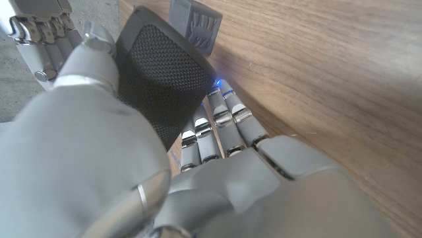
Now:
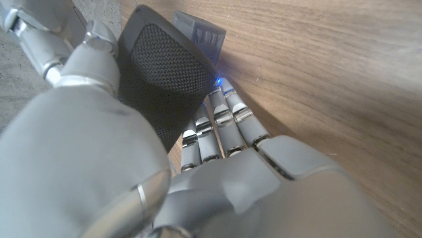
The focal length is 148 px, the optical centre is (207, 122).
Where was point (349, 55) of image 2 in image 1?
[332, 41]
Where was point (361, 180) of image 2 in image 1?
[335, 155]
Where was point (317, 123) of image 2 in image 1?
[301, 105]
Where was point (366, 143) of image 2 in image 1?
[341, 122]
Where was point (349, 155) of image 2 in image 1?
[326, 133]
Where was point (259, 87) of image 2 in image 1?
[251, 71]
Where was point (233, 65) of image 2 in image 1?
[228, 49]
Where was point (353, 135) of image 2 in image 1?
[331, 115]
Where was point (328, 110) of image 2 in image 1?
[311, 93]
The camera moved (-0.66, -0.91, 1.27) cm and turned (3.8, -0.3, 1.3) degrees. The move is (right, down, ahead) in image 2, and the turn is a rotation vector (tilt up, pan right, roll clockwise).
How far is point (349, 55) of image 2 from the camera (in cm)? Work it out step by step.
In image 1: (332, 41)
Lens distortion: small, but non-square pixels can throw off triangulation
Depth by eye: about 11.6 cm
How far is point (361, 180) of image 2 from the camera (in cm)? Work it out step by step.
In image 1: (335, 155)
Lens distortion: small, but non-square pixels can throw off triangulation
Depth by eye: about 11.9 cm
